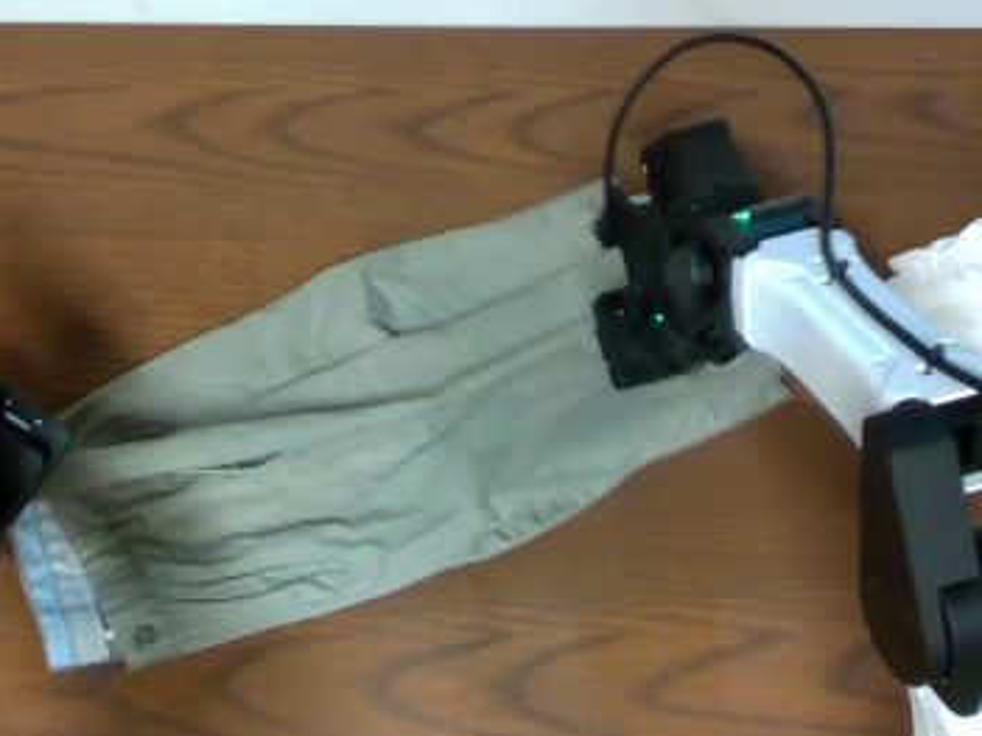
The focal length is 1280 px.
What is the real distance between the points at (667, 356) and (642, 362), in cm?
1.8
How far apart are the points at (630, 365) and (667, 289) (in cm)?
6.2
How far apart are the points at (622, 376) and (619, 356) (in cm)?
1.4
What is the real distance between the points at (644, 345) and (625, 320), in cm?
2.2
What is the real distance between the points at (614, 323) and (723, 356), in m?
0.08
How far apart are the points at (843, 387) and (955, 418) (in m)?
0.07
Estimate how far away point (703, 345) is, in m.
0.84
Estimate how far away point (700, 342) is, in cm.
83.5
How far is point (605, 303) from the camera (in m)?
0.88
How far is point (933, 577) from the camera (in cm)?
53.5
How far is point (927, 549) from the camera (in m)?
0.53
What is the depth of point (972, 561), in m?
0.54
